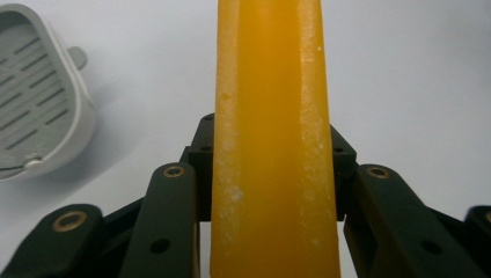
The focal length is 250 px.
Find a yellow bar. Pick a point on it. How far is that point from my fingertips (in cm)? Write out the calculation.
Where the fingertips would meet: at (256, 128), depth ≈ 10.8 cm
Yellow bar: at (275, 236), depth ≈ 6.7 cm
Forward = object depth - fingertip depth = 6.7 - 10.8 = -4.1 cm
Right of the fingertips ≈ 0.3 cm
Down from the fingertips ≈ 3.1 cm
Straight-line distance = √(forward² + right² + down²) = √((-4.1)² + 0.3² + 3.1²) = 5.1 cm
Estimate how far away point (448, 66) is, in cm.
26.9
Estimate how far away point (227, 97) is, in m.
0.076
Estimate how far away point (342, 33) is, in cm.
26.6
